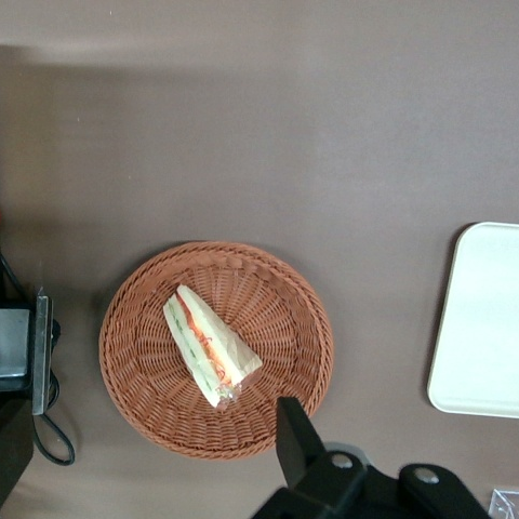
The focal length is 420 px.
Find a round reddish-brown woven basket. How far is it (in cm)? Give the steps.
Position in the image: (293, 304)
Endpoints: (100, 350), (332, 350)
Span in the image = 332 − 100 = 232 px
Physical span ≈ 28.9 cm
Distance from the camera = focal length × physical span / span in the image = 420 × 28.9 / 232 = 52.3 cm
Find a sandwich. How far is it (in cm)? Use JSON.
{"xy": [209, 346], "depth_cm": 48.2}
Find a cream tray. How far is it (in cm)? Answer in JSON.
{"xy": [497, 324], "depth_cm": 56.0}
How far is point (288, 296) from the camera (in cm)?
53.7
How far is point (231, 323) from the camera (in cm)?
54.8
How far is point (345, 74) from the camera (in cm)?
50.4
